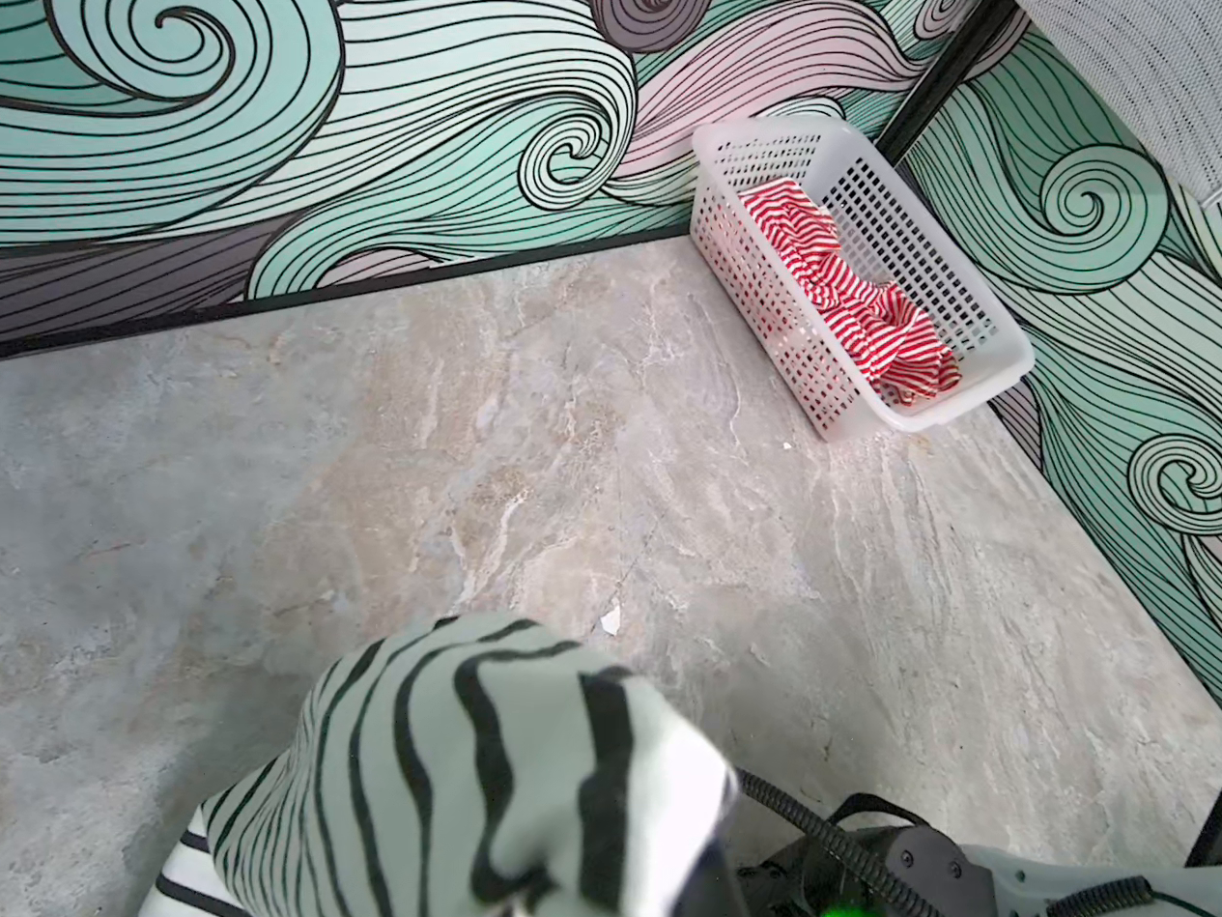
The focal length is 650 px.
Please report the distance between the lens and the white perforated basket @ (983, 317). Report lengths in m. Number only. Answer: 0.66
How long is the white perforated basket @ (983, 317) from one end to the other in m? Number only. Answer: 0.34
